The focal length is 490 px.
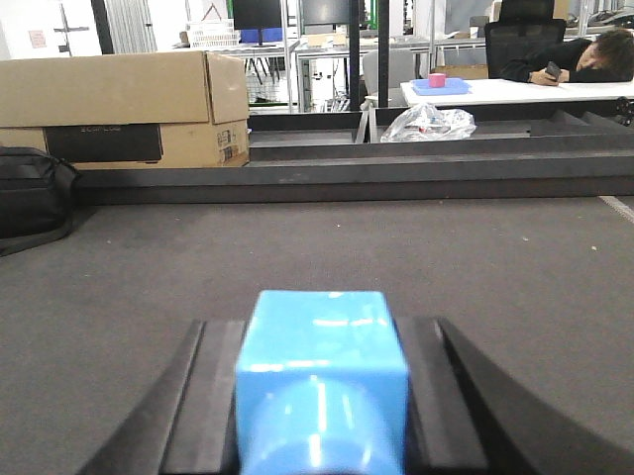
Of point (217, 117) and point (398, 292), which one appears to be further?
point (217, 117)

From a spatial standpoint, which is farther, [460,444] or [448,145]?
[448,145]

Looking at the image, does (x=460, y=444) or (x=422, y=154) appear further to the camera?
(x=422, y=154)

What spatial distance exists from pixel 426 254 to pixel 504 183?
27.1 centimetres

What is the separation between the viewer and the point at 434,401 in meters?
0.085

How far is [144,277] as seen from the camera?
2.368ft

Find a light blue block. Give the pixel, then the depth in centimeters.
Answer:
(322, 346), 8.8 centimeters

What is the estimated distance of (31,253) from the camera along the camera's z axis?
0.821m

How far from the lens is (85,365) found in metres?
0.550

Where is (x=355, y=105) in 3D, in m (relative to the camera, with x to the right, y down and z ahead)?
(0.148, -0.452, 1.912)

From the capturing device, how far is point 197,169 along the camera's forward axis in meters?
0.945

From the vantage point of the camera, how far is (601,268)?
670 mm

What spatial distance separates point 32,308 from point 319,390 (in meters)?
0.703

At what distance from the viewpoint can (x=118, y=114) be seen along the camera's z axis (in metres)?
0.943

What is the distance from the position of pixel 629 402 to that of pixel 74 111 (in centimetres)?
97.6

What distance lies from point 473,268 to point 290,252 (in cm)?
27.1

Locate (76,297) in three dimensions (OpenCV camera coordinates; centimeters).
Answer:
(-33.2, 10.6, 68.3)

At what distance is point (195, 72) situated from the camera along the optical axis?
2.966 feet
